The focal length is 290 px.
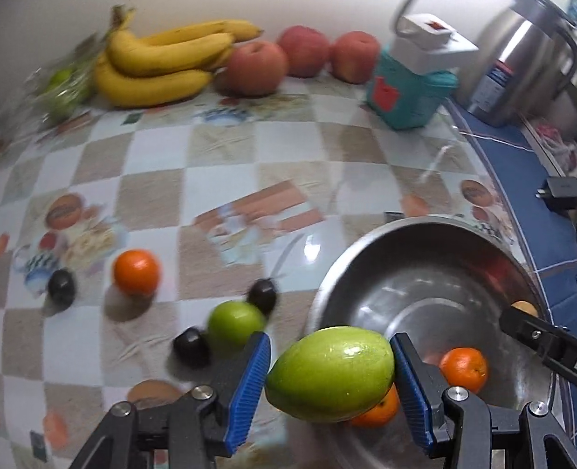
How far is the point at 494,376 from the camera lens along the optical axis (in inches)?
7.06

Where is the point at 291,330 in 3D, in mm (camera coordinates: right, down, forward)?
(1, 66, 192)

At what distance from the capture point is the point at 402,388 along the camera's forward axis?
8.2 cm

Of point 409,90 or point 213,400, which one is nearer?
point 213,400

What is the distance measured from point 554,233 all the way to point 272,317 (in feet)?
1.33

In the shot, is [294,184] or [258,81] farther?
[258,81]

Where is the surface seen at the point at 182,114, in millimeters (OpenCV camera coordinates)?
(-121, -136, 288)

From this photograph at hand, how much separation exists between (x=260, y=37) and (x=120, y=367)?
0.44m

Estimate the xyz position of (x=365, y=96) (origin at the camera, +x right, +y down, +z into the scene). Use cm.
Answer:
(9.8, -19.0, 34.8)

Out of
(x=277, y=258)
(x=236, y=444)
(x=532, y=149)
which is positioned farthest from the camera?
(x=532, y=149)

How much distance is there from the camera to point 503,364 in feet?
0.60

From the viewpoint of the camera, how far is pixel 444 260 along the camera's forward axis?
0.22 metres

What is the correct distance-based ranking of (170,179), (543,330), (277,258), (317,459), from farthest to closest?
1. (170,179)
2. (277,258)
3. (317,459)
4. (543,330)

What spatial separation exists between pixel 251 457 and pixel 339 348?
0.412ft

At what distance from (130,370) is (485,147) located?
19.49 inches

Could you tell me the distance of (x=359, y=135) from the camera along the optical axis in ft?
0.98

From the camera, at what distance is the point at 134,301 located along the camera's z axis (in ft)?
0.62

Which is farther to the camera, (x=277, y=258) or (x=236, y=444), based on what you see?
(x=277, y=258)

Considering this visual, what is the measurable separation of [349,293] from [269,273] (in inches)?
2.39

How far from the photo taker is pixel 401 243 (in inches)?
8.32

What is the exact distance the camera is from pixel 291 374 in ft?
0.30

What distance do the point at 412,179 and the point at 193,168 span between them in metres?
0.22

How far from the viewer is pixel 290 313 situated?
0.650 ft
